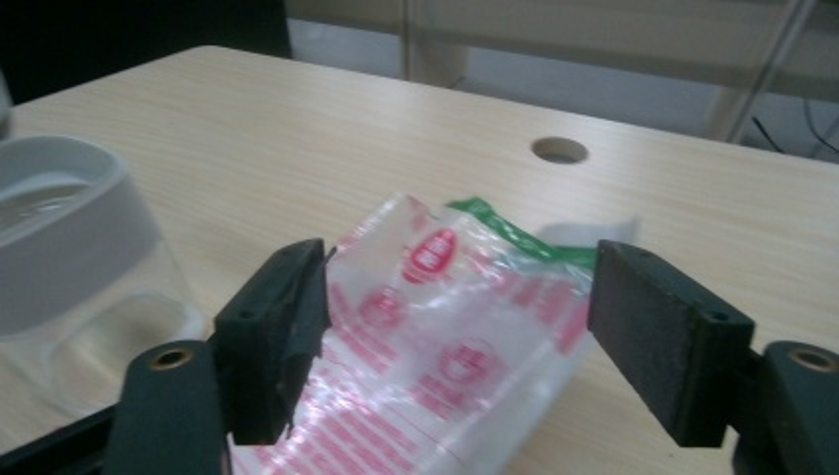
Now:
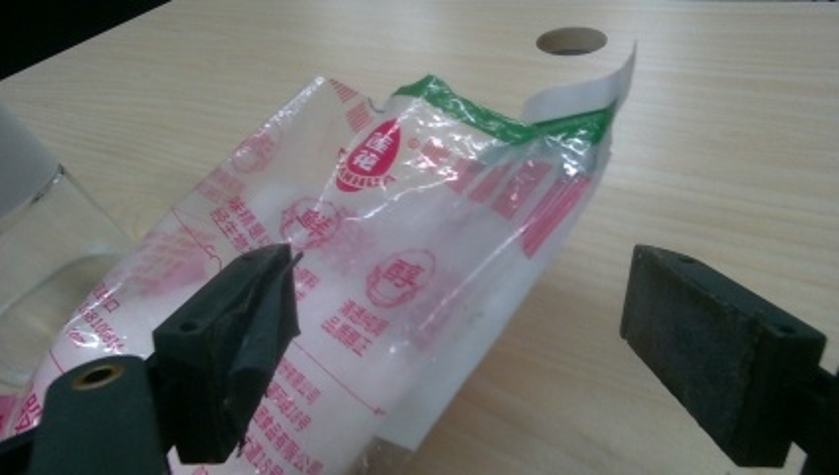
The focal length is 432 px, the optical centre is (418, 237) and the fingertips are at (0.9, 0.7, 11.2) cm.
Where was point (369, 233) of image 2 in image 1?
[434, 320]
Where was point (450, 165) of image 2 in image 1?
[494, 271]
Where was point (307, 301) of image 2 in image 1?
[391, 372]
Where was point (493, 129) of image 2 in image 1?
[527, 247]
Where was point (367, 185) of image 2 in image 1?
[428, 279]
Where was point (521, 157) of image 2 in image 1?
[551, 273]
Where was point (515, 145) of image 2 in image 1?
[545, 263]
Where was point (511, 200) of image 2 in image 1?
[545, 307]
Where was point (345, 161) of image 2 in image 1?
[409, 256]
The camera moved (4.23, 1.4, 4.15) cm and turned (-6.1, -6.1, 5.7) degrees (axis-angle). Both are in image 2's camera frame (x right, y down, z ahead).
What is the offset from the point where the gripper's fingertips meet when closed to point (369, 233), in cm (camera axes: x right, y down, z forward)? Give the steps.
Same point in image 1: (434, 320)
Lens distortion: small
Without the rotation = (434, 320) rotated by (6.1, 6.1, -5.7) degrees = (486, 269)
Parallax in x = 486 − 369 = 117 px
Pixels from centre = 486 − 418 = 68 px
Depth = (focal length × move right − pixels from centre × move ahead) ÷ parallax = (432 × 4.23 − 68 × 4.15) ÷ 117 = (1827.36 − 282.2) ÷ 117 = 1545.16 ÷ 117 = 13.2 cm
Right of the camera = (x − centre x) × depth ÷ focal length = (369 − 418) × 13.2 ÷ 432 = -1.5 cm
Down from the camera = (y − centre y) × depth ÷ focal length = (233 − 237) × 13.2 ÷ 432 = -0.1 cm
Offset = (right, down, depth) − fingertips = (-1.5, -0.1, 13.2) − (0.9, 0.7, 11.2) = (-2.4, -0.8, 2.0) cm
Between the fingers? no
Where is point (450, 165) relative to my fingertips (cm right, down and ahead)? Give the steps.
Same point in image 1: (494, 271)
Lens distortion: small
Without the rotation = (494, 271) rotated by (6.1, 6.1, -5.7) degrees = (543, 215)
Parallax in x = 543 − 450 = 93 px
Pixels from centre = 543 − 418 = 125 px
Depth = (focal length × move right − pixels from centre × move ahead) ÷ parallax = (432 × 4.23 − 125 × 4.15) ÷ 93 = (1827.36 − 518.75) ÷ 93 = 1308.61 ÷ 93 = 14.1 cm
Right of the camera = (x − centre x) × depth ÷ focal length = (450 − 418) × 14.1 ÷ 432 = 1.0 cm
Down from the camera = (y − centre y) × depth ÷ focal length = (165 − 237) × 14.1 ÷ 432 = -2.3 cm
Offset = (right, down, depth) − fingertips = (1.0, -2.3, 14.1) − (0.9, 0.7, 11.2) = (0.1, -3.0, 2.9) cm
Between the fingers? no
